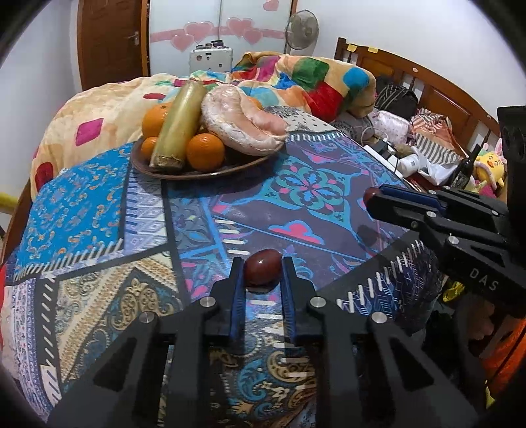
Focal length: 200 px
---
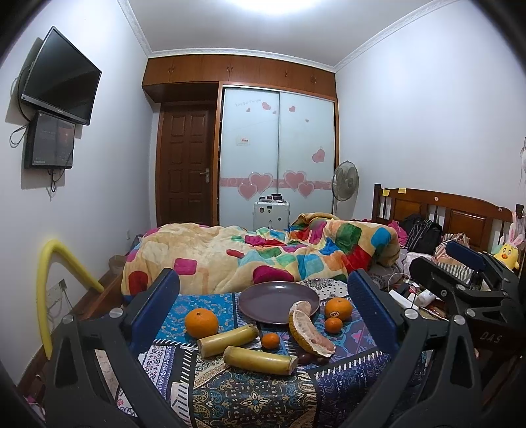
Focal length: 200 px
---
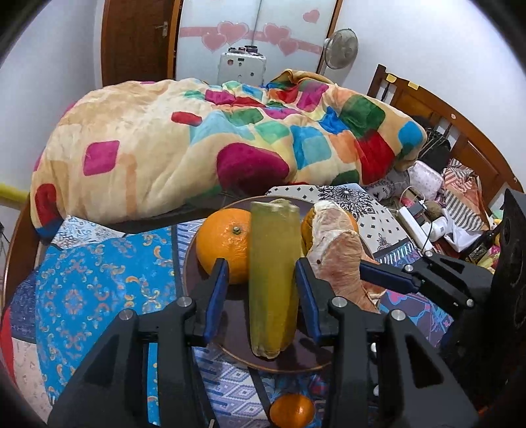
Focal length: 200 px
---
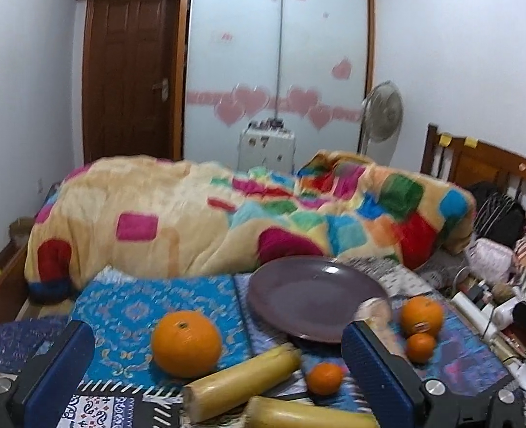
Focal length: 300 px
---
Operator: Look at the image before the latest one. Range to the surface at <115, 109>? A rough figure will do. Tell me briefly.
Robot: About 39 centimetres from the camera.
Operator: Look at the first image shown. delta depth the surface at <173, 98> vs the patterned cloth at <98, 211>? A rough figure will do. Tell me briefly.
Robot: About 24 centimetres.
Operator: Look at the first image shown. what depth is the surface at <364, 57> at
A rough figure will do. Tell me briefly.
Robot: The depth is 102 centimetres.
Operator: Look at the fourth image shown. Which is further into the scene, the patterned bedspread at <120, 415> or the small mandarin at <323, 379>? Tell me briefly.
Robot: The small mandarin is further.
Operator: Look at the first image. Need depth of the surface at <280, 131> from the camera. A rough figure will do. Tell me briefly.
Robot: Roughly 21 centimetres.
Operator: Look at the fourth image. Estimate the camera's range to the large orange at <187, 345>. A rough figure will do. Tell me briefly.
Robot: Around 23 centimetres.
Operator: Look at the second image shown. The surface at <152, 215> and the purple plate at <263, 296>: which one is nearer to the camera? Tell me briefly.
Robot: The purple plate at <263, 296> is the nearer one.
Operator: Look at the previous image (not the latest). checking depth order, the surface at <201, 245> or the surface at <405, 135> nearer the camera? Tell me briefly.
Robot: The nearer one is the surface at <201, 245>.
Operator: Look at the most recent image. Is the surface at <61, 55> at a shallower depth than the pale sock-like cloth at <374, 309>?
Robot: no
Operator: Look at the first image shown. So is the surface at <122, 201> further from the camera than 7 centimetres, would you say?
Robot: yes
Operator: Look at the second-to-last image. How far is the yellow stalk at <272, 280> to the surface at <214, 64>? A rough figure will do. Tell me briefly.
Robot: Somewhere around 194 centimetres.
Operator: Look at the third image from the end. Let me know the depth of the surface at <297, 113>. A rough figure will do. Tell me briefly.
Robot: It's 228 centimetres away.
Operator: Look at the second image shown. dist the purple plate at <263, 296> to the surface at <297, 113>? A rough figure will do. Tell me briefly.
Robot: Straight line: 234 centimetres.
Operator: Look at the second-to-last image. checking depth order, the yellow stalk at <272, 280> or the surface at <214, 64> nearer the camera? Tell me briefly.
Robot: The yellow stalk at <272, 280> is nearer.
